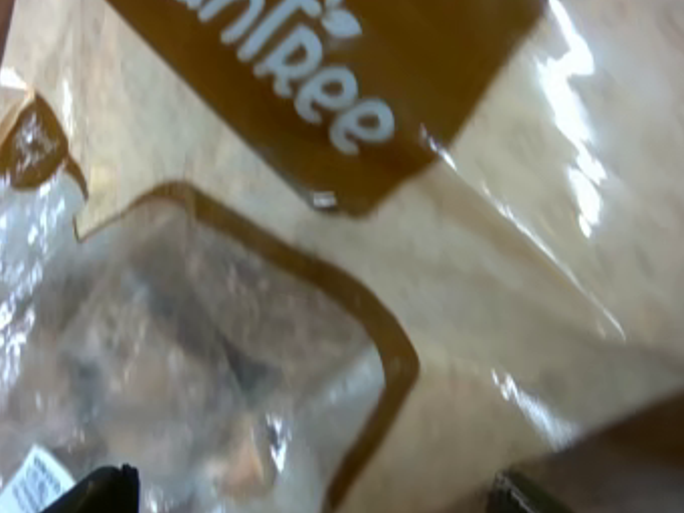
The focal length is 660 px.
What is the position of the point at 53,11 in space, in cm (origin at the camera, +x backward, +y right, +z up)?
(-13.7, -6.2, 5.3)

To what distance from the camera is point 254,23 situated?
98mm

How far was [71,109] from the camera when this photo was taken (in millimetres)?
137

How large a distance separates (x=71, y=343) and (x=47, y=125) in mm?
49

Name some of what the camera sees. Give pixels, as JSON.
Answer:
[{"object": "bag", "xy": [334, 208]}]

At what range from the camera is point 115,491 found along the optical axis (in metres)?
0.086

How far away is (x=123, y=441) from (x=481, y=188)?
0.091 metres

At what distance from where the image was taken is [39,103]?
0.145m

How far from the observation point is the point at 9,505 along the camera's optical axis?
0.154m

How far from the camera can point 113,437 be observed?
0.135m

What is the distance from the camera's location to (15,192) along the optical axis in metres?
0.149

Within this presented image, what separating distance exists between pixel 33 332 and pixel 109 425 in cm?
2.9

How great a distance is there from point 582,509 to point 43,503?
4.71 inches

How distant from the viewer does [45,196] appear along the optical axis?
14.3 cm

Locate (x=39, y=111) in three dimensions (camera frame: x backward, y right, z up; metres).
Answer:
(-0.145, -0.069, 0.033)
